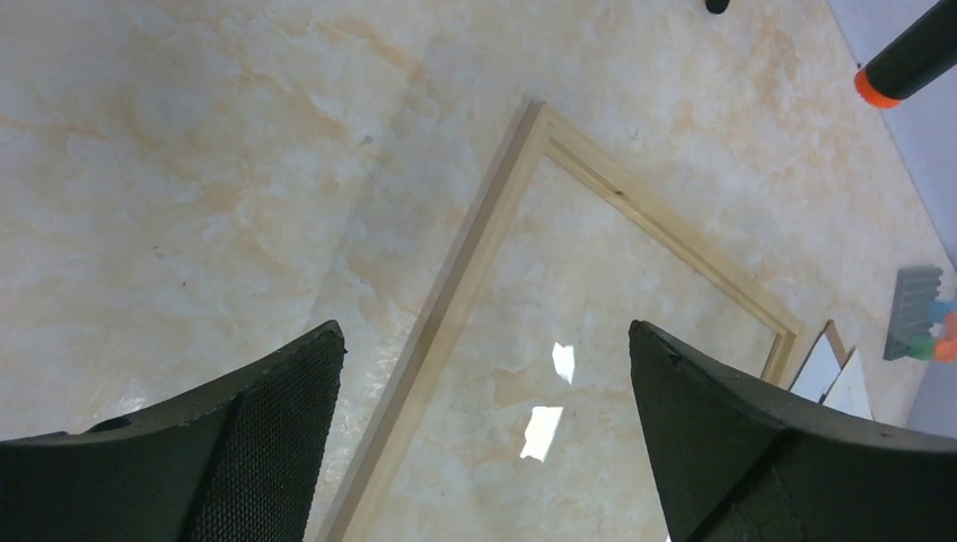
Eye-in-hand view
fingertip-to-pane distance = 21.6 centimetres
